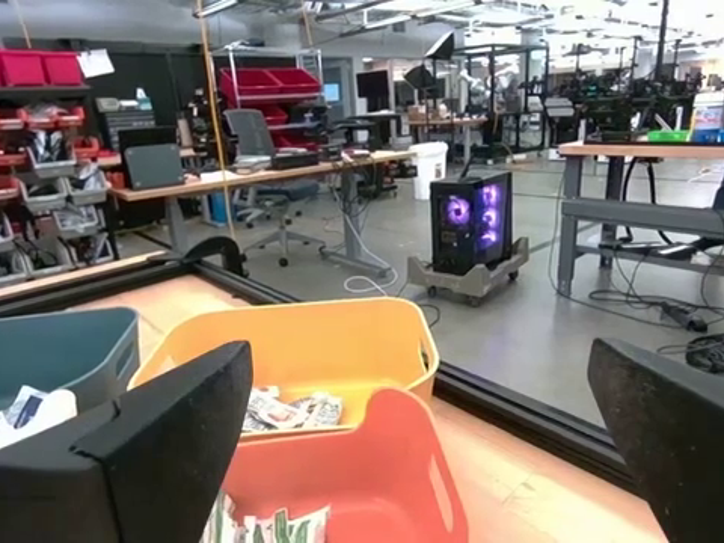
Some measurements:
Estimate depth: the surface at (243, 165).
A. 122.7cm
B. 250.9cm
B

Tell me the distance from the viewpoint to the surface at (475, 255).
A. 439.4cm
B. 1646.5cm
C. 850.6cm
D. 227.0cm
D

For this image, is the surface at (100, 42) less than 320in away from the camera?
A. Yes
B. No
A

